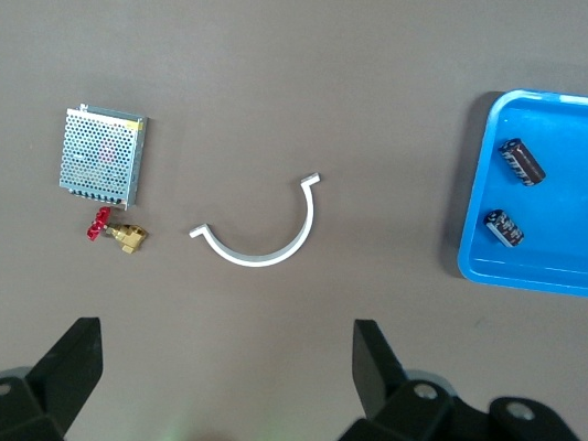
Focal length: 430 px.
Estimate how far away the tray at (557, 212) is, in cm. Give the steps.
True size ≈ 26.3 cm
Edges: (529, 289), (553, 93)
Apparent size = √((553 − 529)² + (289 − 93)²) = 197 px
Depth = focal length × true size ÷ apparent size = 430 × 26.3 ÷ 197 = 57.4 cm
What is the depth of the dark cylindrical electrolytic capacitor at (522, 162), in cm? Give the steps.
True size ≈ 6.6 cm
Edges: (507, 141), (537, 182)
Apparent size = √((537 − 507)² + (182 − 141)²) = 51 px
Depth = focal length × true size ÷ apparent size = 430 × 6.6 ÷ 51 = 55.6 cm
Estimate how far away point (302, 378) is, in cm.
66.0
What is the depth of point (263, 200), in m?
0.612
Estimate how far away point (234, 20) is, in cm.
57.0
